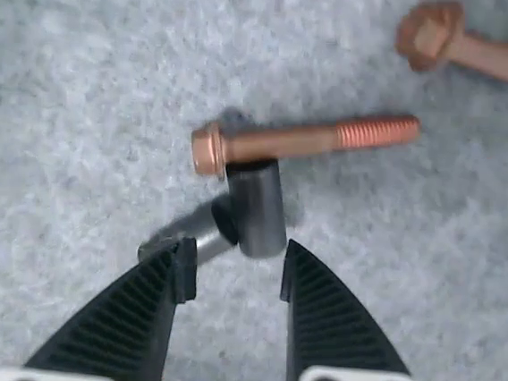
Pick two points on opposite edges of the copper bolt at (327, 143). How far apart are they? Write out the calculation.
True span ≈ 7.3 cm
Endpoints: (192, 149), (413, 140)
Span in pixels = √((413 − 192)² + (149 − 140)²) = 221 px
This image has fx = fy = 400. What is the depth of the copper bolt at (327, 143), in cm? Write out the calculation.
Depth = focal length × true span ÷ span in pixels = 400 × 7.3 ÷ 221 = 13.2 cm
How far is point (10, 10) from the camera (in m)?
0.125
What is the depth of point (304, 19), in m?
0.125
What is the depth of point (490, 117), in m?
0.138
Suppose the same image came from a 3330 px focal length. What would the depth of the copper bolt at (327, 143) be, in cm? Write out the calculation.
Depth = focal length × true span ÷ span in pixels = 3330 × 7.3 ÷ 221 = 110.0 cm
